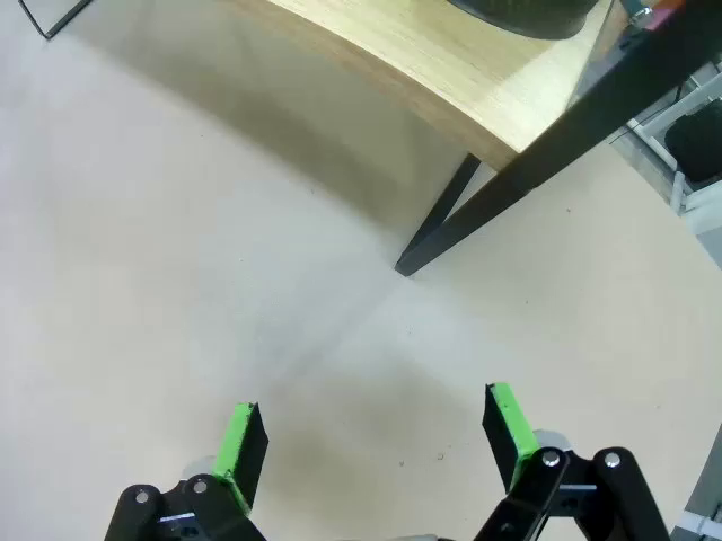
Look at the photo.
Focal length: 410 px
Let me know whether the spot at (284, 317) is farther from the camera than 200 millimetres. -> yep
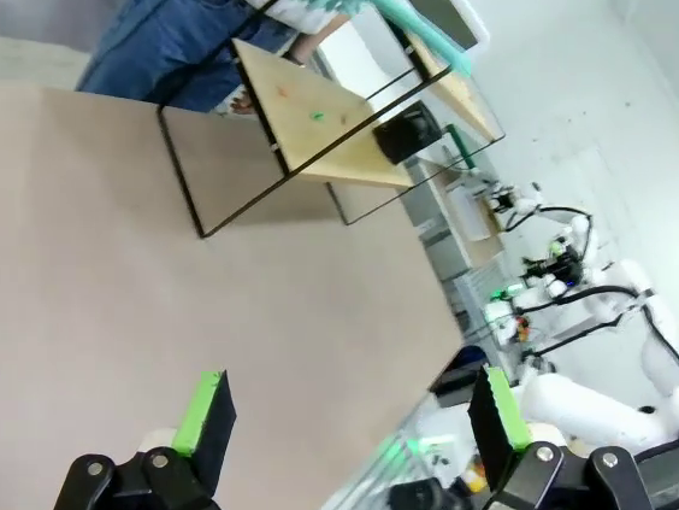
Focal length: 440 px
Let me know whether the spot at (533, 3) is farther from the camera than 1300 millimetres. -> yep
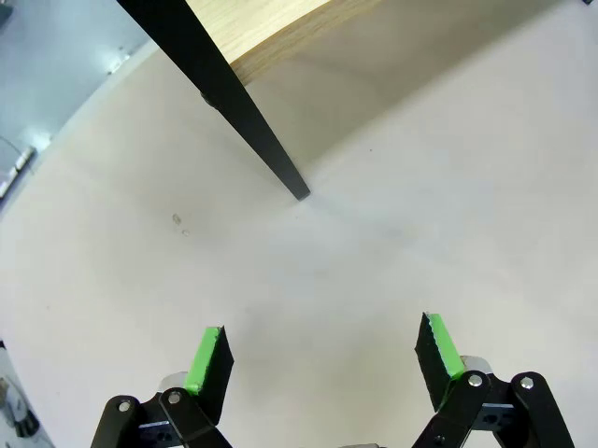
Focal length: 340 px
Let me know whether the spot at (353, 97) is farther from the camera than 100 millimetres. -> yep
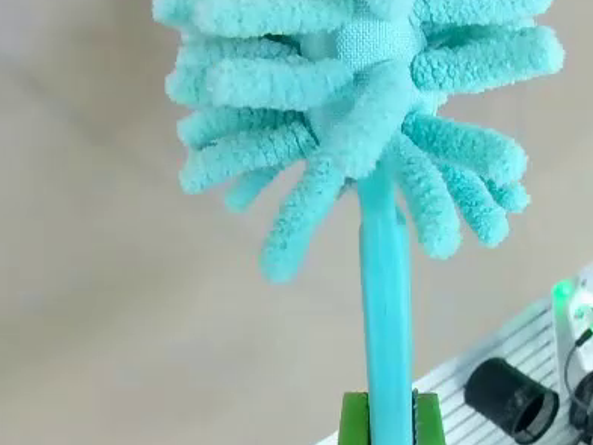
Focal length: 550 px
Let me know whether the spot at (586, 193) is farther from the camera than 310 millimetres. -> yep
